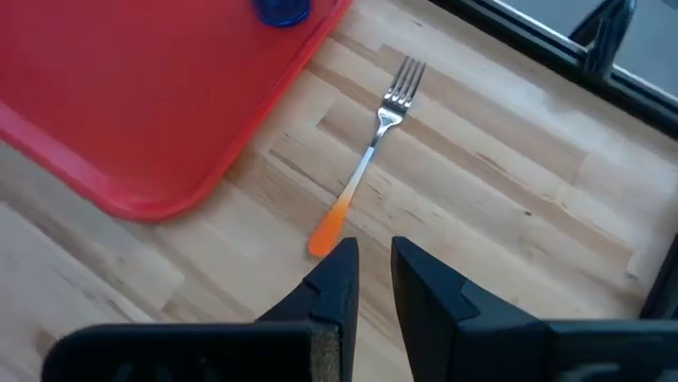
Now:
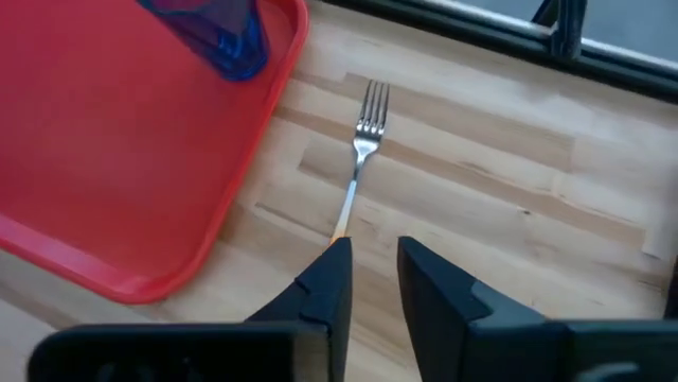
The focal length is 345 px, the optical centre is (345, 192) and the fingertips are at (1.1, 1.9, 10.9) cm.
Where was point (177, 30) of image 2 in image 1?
out of view
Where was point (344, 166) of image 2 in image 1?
[364, 132]
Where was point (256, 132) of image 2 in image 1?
[284, 80]
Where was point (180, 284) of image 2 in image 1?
[178, 213]
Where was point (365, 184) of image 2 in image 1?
[381, 153]
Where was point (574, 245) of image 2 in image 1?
[565, 253]
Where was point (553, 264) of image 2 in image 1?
[542, 266]
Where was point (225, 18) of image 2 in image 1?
out of view
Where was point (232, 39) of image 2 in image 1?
out of view
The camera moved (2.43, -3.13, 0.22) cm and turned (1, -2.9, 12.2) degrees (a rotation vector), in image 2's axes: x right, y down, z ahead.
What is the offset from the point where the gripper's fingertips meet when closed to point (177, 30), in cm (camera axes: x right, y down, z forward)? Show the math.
Match in image 1: out of view, so can't triangulate
Estimated depth ≈ 27.4 cm
Right of the camera ≈ -13.5 cm
Down from the camera ≈ -13.0 cm
Offset = (right, down, depth) - fingertips = (-13.5, -13.0, 27.4) - (1.1, 1.9, 10.9) = (-14.6, -14.9, 16.5) cm
Between the fingers? no
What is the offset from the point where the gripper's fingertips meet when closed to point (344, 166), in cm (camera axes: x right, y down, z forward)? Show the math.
Match in image 1: (364, 132)
Lens distortion: small
Without the rotation = (364, 132) rotated by (-1, 2.9, -12.2) degrees = (369, 133)
Shift in y = 133 - 166 = -33 px
Pixels from centre = 133 - 192 = -59 px
Depth = (focal length × move down - pixels from centre × move ahead) / shift = (345 × (-3.13) - (-59) × 0.22) / (-33) = (-1079.85 - (-12.98)) / (-33) = -1066.87 / (-33) = 32.3 cm
Right of the camera = (x - centre x) × depth / focal length = (344 - 345) × 32.3 / 345 = -0.1 cm
Down from the camera = (y - centre y) × depth / focal length = (166 - 192) × 32.3 / 345 = -2.4 cm
Offset = (right, down, depth) - fingertips = (-0.1, -2.4, 32.3) - (1.1, 1.9, 10.9) = (-1.2, -4.3, 21.4) cm
Between the fingers? no
